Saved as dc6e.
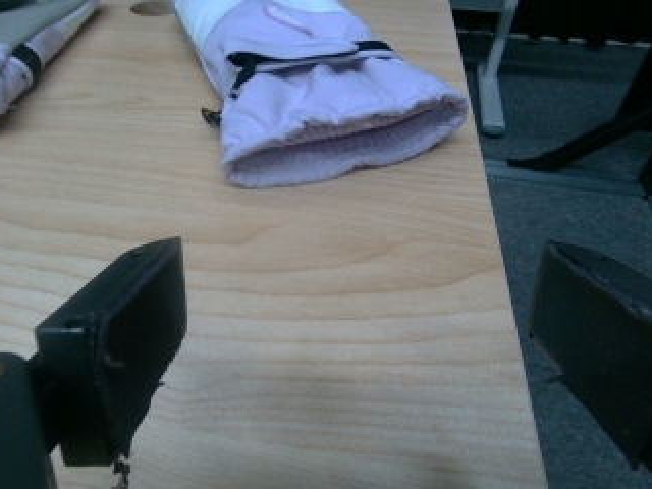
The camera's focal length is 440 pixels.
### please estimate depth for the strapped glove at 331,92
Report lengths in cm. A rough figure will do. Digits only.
20

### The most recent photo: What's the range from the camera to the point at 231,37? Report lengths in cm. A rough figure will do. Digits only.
24

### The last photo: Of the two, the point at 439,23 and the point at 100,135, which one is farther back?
point at 439,23

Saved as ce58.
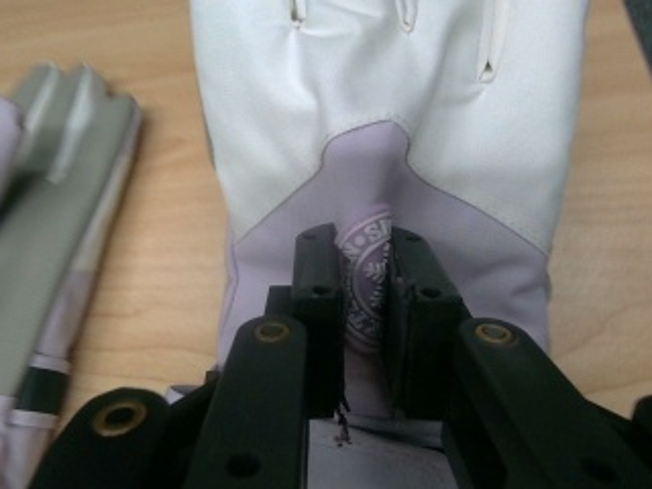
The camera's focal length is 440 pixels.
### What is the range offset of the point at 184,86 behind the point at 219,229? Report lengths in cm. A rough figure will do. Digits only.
5

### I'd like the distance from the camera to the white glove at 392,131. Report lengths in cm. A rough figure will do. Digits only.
9

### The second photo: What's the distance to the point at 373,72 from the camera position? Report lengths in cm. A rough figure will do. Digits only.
9

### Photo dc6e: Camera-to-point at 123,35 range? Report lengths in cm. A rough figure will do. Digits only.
33

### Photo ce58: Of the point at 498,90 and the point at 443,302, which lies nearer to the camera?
point at 443,302

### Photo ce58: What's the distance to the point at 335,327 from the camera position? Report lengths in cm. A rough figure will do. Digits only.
7

